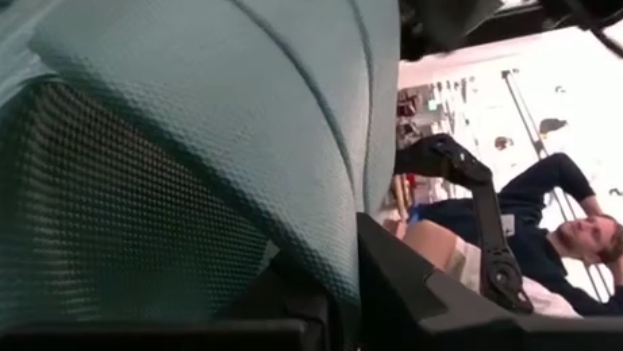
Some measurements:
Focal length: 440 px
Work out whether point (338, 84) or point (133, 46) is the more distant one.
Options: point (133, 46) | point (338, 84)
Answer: point (338, 84)
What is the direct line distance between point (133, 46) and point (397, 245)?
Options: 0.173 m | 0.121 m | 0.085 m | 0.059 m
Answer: 0.059 m
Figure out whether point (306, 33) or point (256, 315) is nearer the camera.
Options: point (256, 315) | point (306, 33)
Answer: point (256, 315)
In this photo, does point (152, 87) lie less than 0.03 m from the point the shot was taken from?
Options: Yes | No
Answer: No
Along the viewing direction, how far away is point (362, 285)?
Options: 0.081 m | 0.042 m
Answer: 0.081 m
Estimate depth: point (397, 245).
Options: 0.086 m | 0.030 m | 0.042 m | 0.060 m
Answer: 0.086 m
